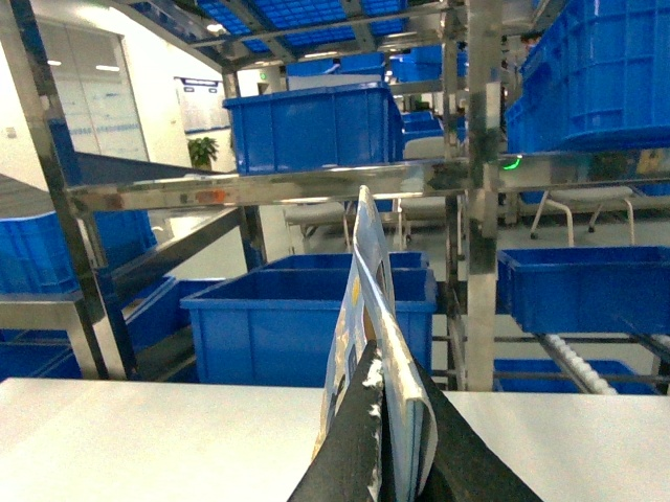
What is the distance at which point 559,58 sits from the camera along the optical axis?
0.532 m

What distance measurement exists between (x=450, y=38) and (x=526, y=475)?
40.34 inches

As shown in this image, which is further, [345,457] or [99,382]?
[99,382]

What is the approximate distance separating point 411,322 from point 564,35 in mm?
458

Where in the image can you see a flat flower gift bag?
[366,303]

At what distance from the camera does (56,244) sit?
32.09 inches

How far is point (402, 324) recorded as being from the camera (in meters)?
0.712

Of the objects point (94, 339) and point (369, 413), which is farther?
point (94, 339)

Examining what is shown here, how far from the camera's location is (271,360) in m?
0.776

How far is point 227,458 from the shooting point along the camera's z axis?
567 millimetres

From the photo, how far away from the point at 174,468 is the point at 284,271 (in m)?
0.618

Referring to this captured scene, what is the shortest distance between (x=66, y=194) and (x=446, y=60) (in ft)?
3.157

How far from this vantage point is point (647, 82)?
1.530 feet

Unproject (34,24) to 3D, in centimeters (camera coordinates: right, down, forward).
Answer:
(-46.5, -35.5, 62.9)

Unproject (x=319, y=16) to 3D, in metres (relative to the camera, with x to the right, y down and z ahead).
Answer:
(-0.057, -0.557, 0.953)

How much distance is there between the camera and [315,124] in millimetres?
866

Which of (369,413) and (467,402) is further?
(467,402)

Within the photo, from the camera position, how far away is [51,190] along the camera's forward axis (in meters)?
0.683
